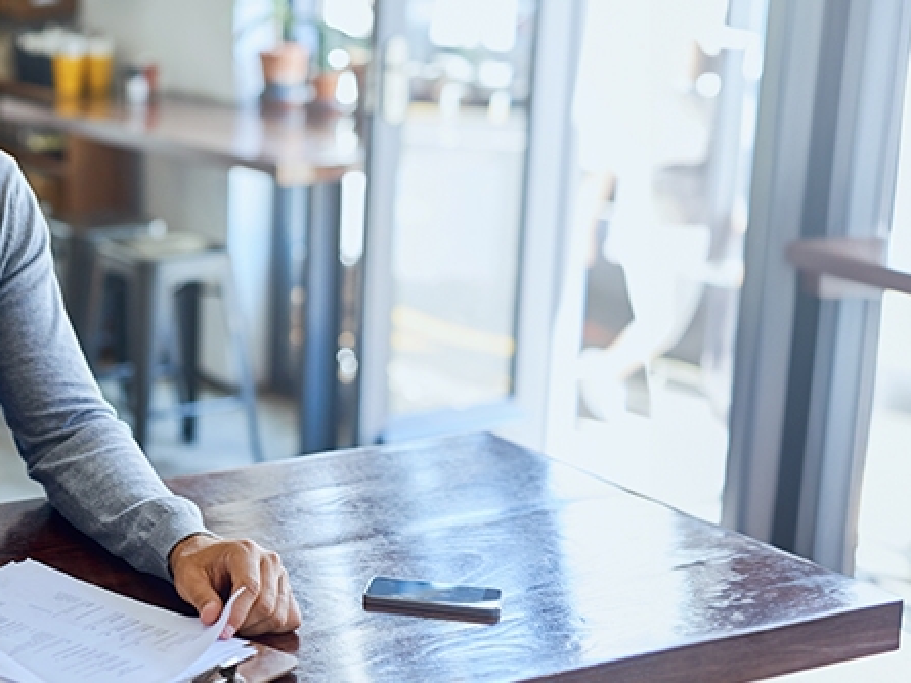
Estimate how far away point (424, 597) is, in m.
1.399
